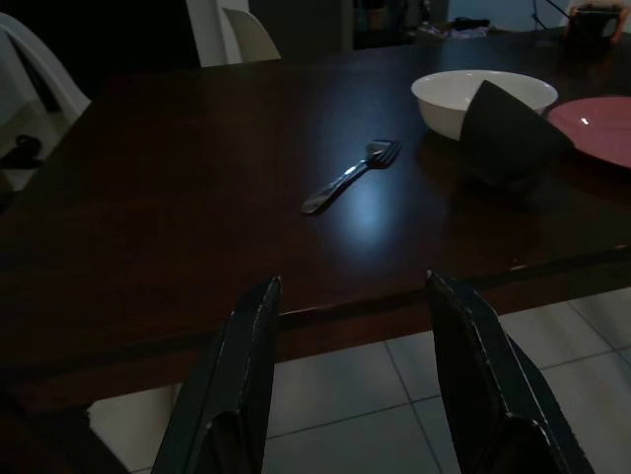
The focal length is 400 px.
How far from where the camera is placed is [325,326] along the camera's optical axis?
264 millimetres

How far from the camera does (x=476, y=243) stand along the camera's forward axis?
0.303m

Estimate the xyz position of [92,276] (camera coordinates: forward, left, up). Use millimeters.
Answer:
(292, 165, -29)

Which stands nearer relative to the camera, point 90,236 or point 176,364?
point 176,364

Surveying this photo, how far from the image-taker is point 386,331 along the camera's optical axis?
0.276 metres

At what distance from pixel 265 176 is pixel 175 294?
0.546ft

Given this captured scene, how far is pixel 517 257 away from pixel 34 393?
1.077 feet

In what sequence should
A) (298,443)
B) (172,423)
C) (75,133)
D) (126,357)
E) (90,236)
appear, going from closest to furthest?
(172,423)
(126,357)
(90,236)
(75,133)
(298,443)

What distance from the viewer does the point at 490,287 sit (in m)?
0.282

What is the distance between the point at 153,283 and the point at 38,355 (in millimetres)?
76

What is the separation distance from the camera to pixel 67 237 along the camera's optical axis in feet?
1.099

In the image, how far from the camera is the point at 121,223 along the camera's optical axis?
0.344 m

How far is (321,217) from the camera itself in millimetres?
336

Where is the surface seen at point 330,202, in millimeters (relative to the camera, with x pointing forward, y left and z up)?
(353, -9, 29)

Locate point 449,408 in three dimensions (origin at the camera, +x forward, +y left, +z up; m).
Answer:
(0.087, -0.028, -0.037)

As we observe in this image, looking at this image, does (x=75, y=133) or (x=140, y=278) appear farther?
(x=75, y=133)

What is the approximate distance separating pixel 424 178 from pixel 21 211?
0.376 metres

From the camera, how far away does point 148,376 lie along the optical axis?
256 mm

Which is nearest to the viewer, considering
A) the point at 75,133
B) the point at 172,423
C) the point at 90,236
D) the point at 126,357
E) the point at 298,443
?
the point at 172,423

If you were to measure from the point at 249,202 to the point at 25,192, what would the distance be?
242 mm

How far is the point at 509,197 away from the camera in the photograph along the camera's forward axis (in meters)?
0.345

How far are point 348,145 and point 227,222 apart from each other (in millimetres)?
170

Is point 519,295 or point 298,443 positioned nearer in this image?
point 519,295
